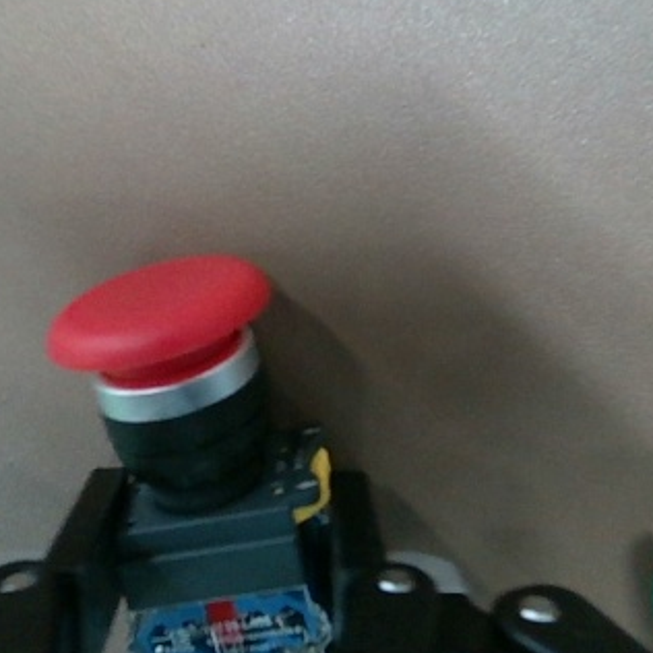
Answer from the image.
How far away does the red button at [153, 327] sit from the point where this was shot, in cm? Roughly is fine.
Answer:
13 centimeters or so.
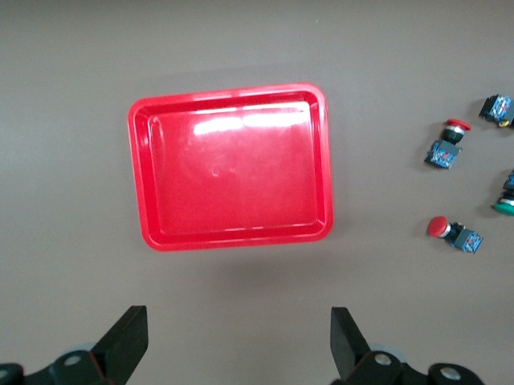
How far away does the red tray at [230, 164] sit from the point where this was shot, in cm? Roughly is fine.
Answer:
55 centimeters or so.
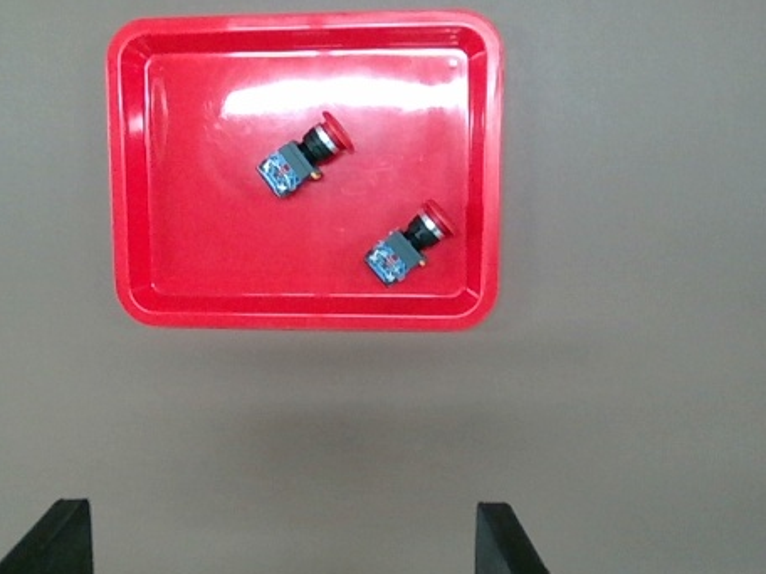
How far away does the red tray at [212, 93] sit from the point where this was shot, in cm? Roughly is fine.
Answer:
57 centimeters or so.
